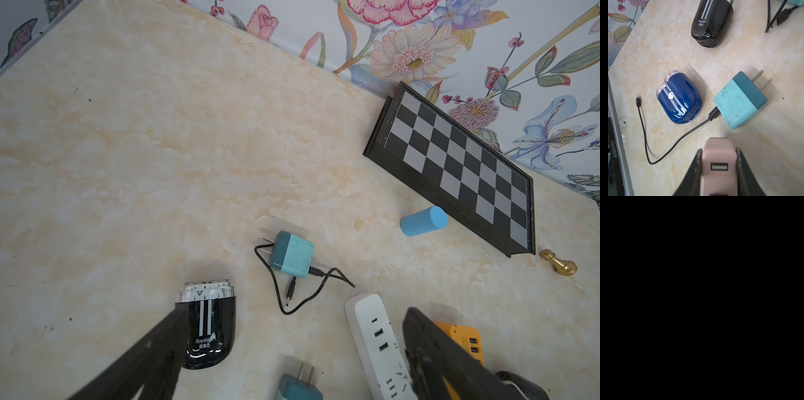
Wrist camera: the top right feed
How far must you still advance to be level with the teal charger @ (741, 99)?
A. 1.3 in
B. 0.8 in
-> A
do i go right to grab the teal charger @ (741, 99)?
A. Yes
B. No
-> A
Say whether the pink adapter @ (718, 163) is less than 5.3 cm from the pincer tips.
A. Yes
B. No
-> A
